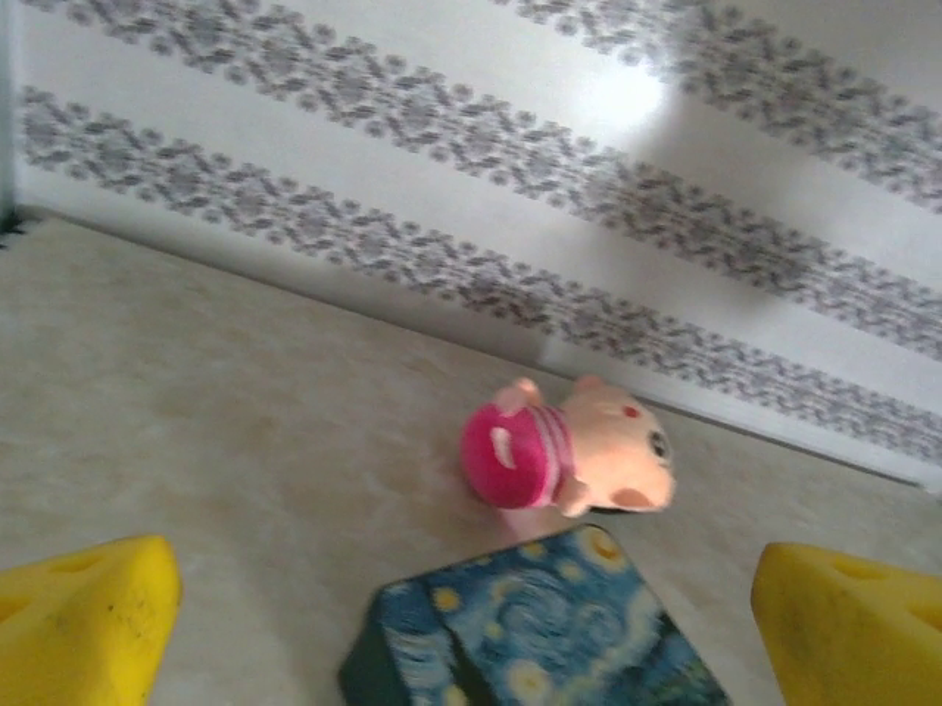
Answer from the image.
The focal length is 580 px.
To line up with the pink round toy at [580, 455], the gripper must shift right.
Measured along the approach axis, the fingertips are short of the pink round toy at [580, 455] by 0.298 m.
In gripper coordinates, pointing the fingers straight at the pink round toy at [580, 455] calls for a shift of 0.088 m right and 0.190 m down.
